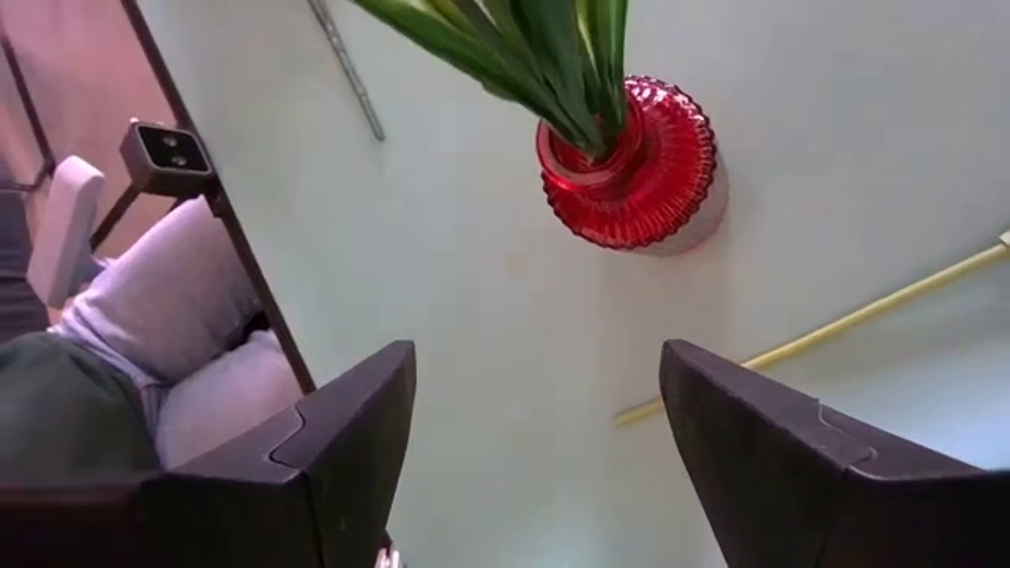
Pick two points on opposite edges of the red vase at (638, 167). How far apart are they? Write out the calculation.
Actual size ≈ 5.7 cm
Edge pixels: (543, 187), (718, 151)
Apparent size = √((718 − 543)² + (187 − 151)²) = 179 px
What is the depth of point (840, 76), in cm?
21.7
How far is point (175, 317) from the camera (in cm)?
70.5
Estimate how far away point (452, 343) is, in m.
0.306
